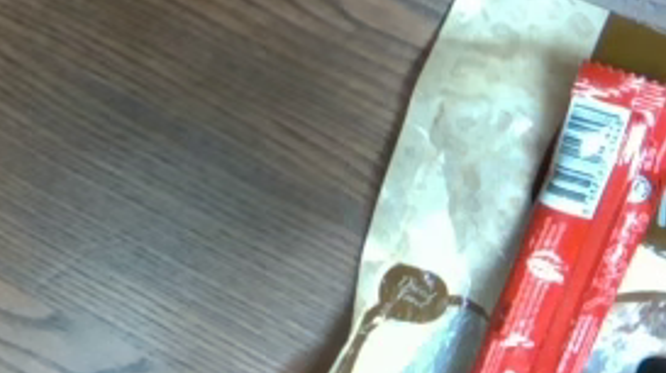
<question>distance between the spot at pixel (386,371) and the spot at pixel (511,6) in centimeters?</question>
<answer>Taking depth into account, the spot at pixel (386,371) and the spot at pixel (511,6) are 13.1 cm apart.</answer>
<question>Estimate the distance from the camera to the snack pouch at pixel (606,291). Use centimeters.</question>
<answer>The distance between the lens and the snack pouch at pixel (606,291) is 24.9 cm.</answer>
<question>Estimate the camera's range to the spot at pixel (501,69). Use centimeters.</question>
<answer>Relative to the camera, the spot at pixel (501,69) sits at a depth of 25.8 cm.</answer>
